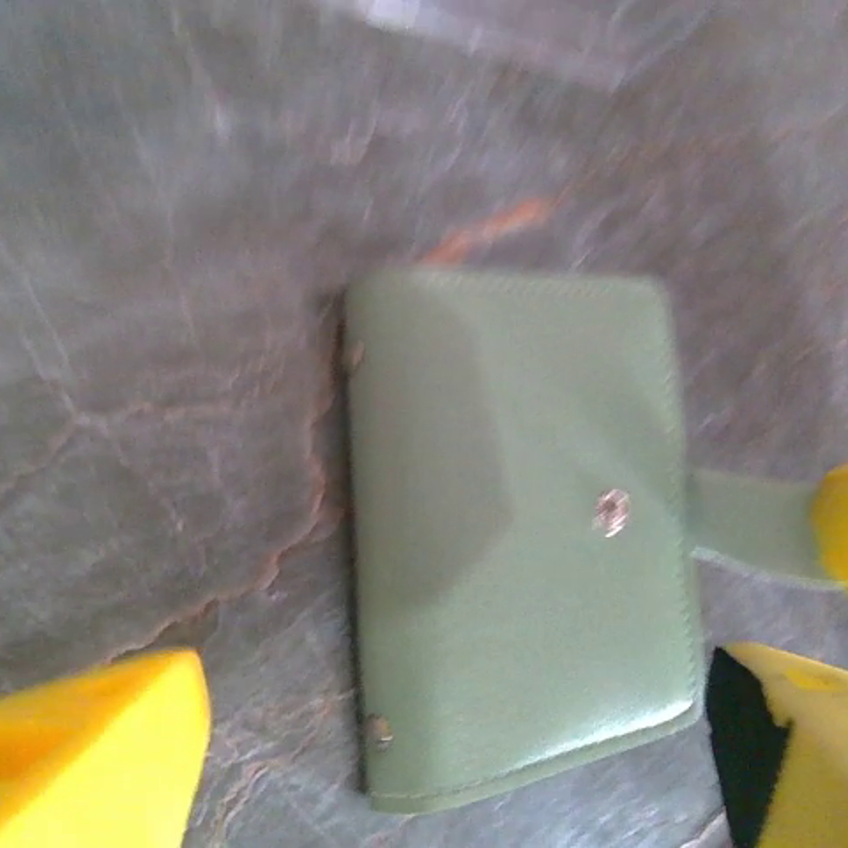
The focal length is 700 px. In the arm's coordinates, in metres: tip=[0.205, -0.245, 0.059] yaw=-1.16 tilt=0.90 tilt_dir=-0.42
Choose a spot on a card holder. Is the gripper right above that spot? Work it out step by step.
Card holder: pixel (509, 532)
Where the gripper would land: (280, 633)
Gap right in the picture ≈ 0.038 m
Gap up in the picture ≈ 0.017 m
Picture right, in the arm's axes = (cos(yaw), sin(yaw)) = (cos(-1.16), sin(-1.16)) = (0.399, -0.917)
Picture up, in the arm's axes = (-sin(yaw), cos(yaw)) = (0.917, 0.399)
Move = gap right × picture right + gap up × picture up = 0.038 × (0.399, -0.917) + 0.017 × (0.917, 0.399) = (0.031, -0.028) m
Goal = tip + move = (0.205, -0.245) + (0.031, -0.028) = (0.236, -0.273) m
Distance to move = √(0.031² + (-0.028)²) = 0.042 m
Lined up (within 0.02 m)? 0.042 ≥ 0.02, so no
